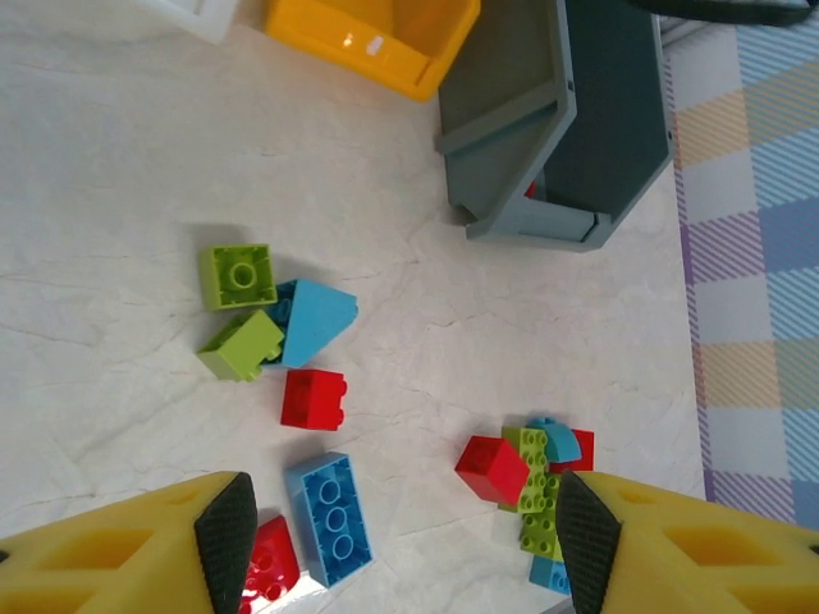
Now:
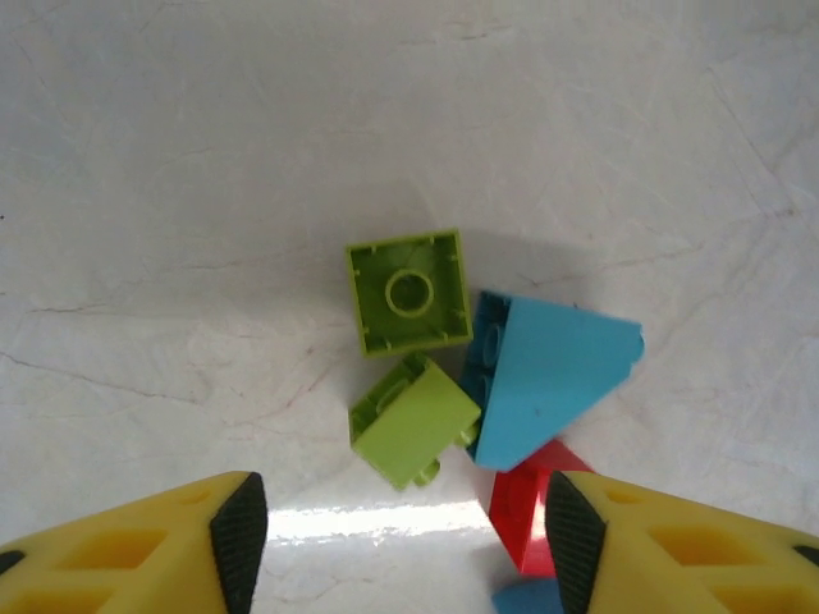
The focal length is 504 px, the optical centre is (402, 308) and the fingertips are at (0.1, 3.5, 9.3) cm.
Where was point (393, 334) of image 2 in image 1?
[235, 296]
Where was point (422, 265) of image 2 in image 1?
[250, 261]
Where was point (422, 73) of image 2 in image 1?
[241, 168]
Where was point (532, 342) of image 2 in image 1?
[308, 301]
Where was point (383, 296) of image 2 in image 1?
[229, 275]
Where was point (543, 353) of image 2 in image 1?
[313, 307]
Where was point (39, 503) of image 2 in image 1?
out of view
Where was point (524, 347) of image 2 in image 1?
[304, 303]
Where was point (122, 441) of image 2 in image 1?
[27, 373]
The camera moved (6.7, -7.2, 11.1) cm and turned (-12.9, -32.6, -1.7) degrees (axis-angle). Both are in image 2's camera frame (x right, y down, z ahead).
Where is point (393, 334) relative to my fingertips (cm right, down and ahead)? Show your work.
Match in image 1: (235, 296)
Lens distortion: small
Without the rotation = (235, 296) rotated by (12.9, 32.6, 1.7) degrees = (533, 177)
Parallax in y = 177 - 334 = -157 px
Pixels from centre = 177 - 308 = -131 px
Depth = (focal length * move down - pixels from centre * move ahead) / parallax = (504 * (-7.2) - (-131) * 11.1) / (-157) = (-3628.8 - (-1454.1)) / (-157) = -2174.7 / (-157) = 13.9 cm
Right of the camera = (x - centre x) * depth / focal length = (393 - 402) * 13.9 / 504 = -0.2 cm
Down from the camera = (y - centre y) * depth / focal length = (334 - 308) * 13.9 / 504 = 0.7 cm
Offset = (right, down, depth) - fingertips = (-0.2, 0.7, 13.9) - (0.1, 3.5, 9.3) = (-0.3, -2.8, 4.6) cm
Between the fingers? no
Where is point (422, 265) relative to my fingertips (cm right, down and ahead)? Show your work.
Match in image 1: (250, 261)
Lens distortion: small
Without the rotation = (250, 261) rotated by (12.9, 32.6, 1.7) degrees = (549, 139)
Parallax in x = 549 - 422 = 127 px
Pixels from centre = 549 - 402 = 147 px
Depth = (focal length * move right - pixels from centre * move ahead) / parallax = (504 * 6.7 - 147 * 11.1) / 127 = (3376.8 - 1631.7) / 127 = 1745.1 / 127 = 13.7 cm
Right of the camera = (x - centre x) * depth / focal length = (422 - 402) * 13.7 / 504 = 0.5 cm
Down from the camera = (y - centre y) * depth / focal length = (265 - 308) * 13.7 / 504 = -1.2 cm
Offset = (right, down, depth) - fingertips = (0.5, -1.2, 13.7) - (0.1, 3.5, 9.3) = (0.4, -4.7, 4.4) cm
Between the fingers? no
